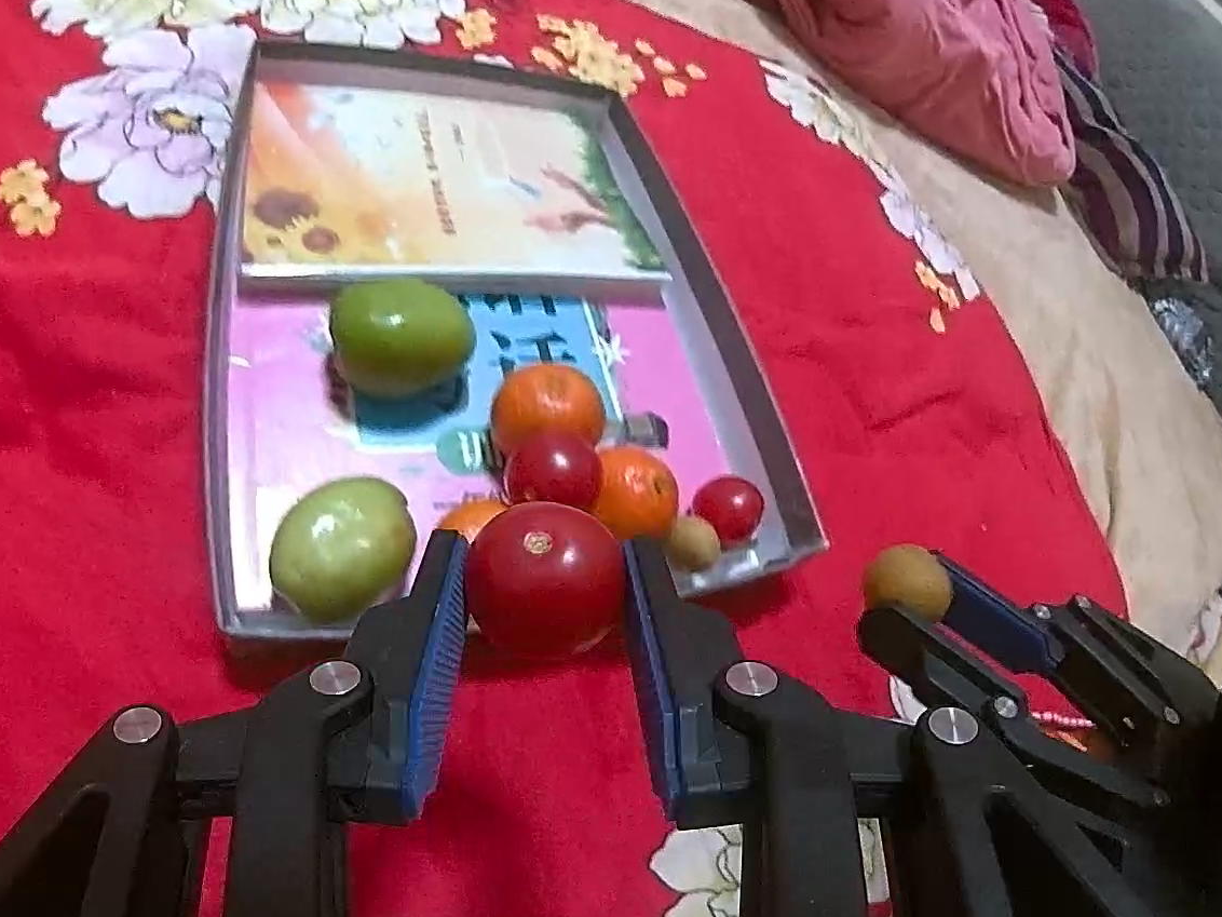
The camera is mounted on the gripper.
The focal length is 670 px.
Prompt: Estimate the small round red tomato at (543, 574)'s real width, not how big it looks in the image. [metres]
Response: 0.027

